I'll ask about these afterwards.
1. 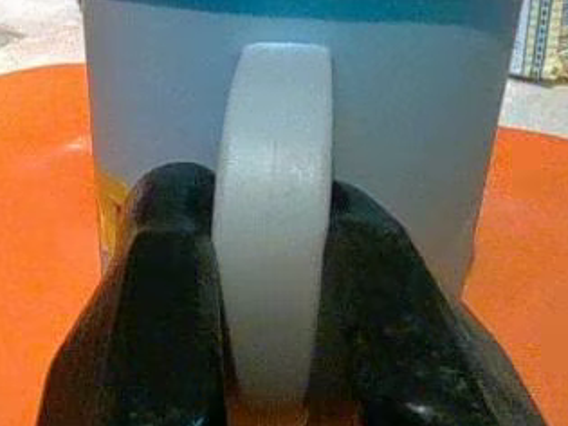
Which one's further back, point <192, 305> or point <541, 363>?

point <541, 363>

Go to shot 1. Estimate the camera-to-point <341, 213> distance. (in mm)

85 millimeters

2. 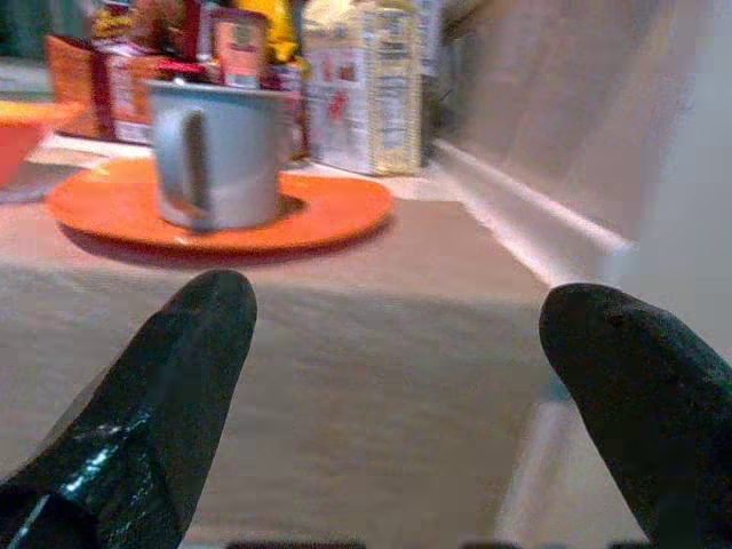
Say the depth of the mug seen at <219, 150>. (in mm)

252 millimeters

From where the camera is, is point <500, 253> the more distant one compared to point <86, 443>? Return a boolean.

true

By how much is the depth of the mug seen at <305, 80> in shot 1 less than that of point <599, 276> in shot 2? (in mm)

134 millimeters

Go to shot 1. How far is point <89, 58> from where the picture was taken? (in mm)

131 millimeters

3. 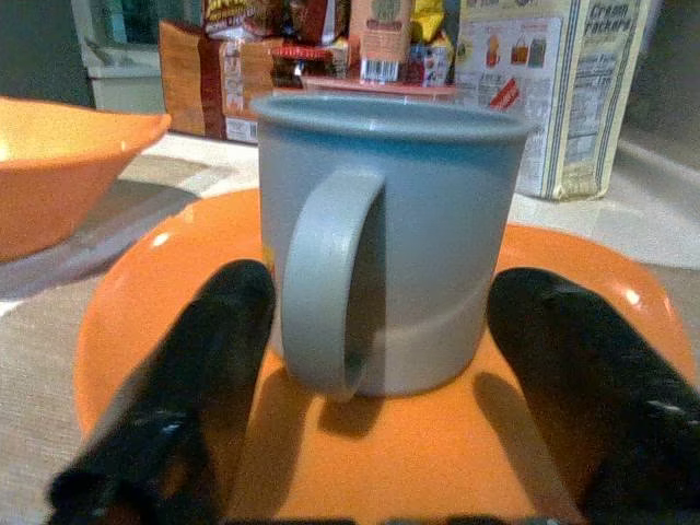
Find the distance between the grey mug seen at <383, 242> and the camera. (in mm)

104 millimeters

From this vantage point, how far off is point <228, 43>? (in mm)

464 millimeters

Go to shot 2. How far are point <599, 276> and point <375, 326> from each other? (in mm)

112 millimeters

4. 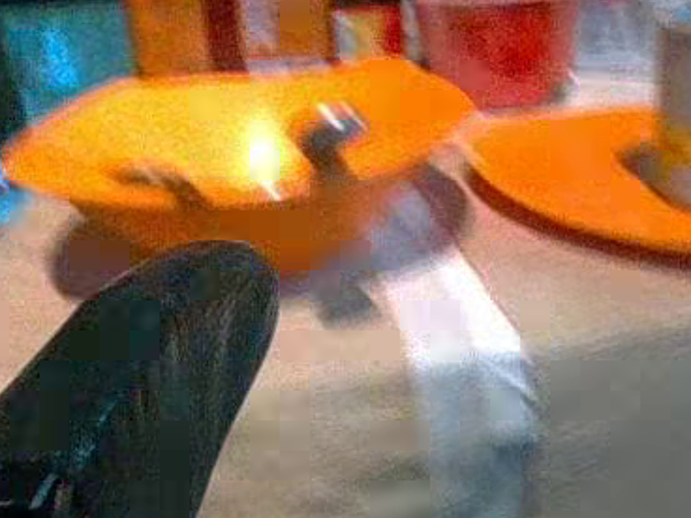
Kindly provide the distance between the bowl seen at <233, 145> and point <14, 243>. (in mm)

106 millimeters

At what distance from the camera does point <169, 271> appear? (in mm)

88 millimeters

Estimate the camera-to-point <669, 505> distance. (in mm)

287 millimeters

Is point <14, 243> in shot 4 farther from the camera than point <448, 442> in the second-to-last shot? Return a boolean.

true

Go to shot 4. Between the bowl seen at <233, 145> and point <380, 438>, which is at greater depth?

the bowl seen at <233, 145>

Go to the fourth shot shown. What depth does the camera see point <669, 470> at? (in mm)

277 millimeters

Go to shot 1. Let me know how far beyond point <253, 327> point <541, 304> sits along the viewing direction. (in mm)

90 millimeters

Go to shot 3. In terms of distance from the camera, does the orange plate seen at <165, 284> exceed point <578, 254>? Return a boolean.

false

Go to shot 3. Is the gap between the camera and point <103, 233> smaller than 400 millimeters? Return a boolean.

true

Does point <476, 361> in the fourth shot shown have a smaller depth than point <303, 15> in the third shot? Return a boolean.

true

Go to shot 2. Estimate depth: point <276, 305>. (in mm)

228 millimeters

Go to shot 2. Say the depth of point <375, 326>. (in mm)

232 millimeters

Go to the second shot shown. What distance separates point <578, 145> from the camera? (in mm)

274 millimeters

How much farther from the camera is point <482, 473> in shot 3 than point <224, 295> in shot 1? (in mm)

24 millimeters

